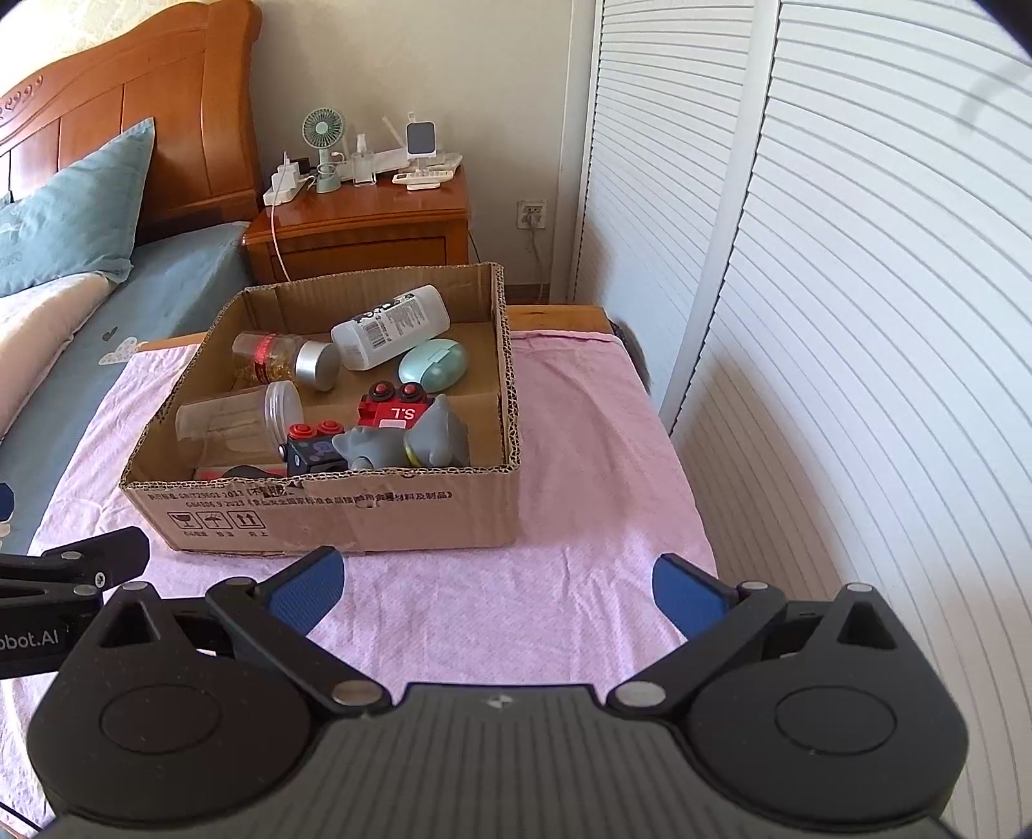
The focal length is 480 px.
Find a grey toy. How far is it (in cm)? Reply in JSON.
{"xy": [438, 438], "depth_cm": 24.6}
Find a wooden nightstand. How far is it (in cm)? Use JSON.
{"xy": [385, 225], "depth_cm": 85.6}
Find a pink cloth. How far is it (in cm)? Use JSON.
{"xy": [556, 607], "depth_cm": 27.0}
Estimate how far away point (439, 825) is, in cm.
3.5
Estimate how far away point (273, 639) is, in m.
0.067
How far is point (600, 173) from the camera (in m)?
1.027
